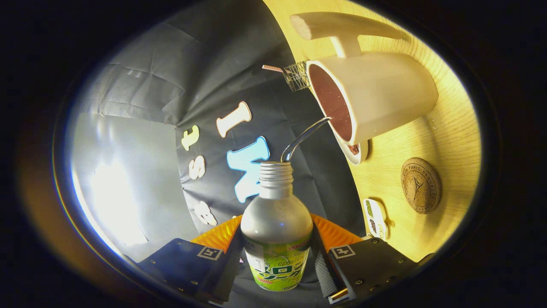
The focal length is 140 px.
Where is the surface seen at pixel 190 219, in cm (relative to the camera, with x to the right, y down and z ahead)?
(-79.6, 63.0, 98.9)

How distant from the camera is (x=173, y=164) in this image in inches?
44.09

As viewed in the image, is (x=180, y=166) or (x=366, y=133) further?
(x=180, y=166)

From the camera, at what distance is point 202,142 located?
921 mm

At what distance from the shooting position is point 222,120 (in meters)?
0.843

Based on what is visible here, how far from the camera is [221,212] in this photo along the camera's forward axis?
2.603 feet

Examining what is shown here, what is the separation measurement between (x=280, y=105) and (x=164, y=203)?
146.5cm

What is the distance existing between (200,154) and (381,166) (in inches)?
40.95

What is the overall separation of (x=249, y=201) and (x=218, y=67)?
973 millimetres

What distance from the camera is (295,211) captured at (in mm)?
101

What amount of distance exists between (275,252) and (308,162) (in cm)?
54.0

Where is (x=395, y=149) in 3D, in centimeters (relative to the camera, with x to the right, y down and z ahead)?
(16.2, -1.5, 14.2)

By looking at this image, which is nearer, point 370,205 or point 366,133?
point 366,133

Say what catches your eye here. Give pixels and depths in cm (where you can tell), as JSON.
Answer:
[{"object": "small white packet", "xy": [376, 217], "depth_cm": 24.0}, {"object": "saucer", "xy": [358, 155]}, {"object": "round cork coaster", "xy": [421, 185]}, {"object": "bottle", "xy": [277, 233], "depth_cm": 8.9}, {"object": "table", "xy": [453, 128]}, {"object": "cup", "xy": [376, 100], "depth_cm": 4.9}]

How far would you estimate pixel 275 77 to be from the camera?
708mm

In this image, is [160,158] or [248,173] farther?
[160,158]

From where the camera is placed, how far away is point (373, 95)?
0.160ft

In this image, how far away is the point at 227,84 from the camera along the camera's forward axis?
816 mm
